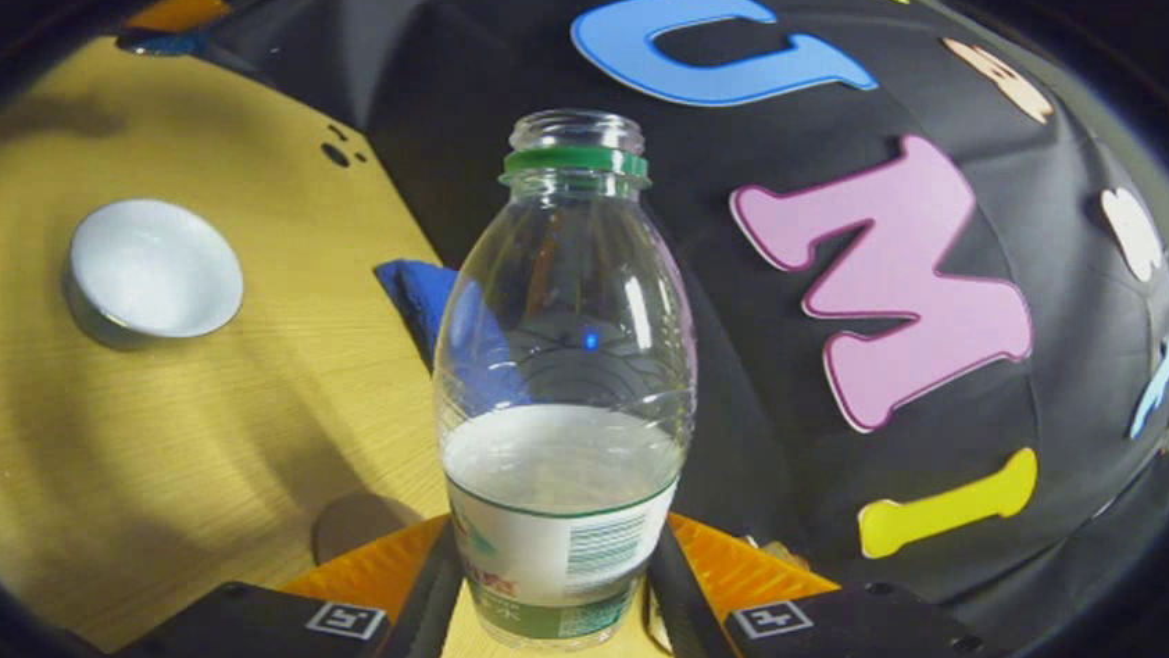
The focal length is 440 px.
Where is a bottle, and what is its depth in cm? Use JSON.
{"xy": [562, 385], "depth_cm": 8.8}
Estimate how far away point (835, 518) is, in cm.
57.5
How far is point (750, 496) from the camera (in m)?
0.547
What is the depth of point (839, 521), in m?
0.574
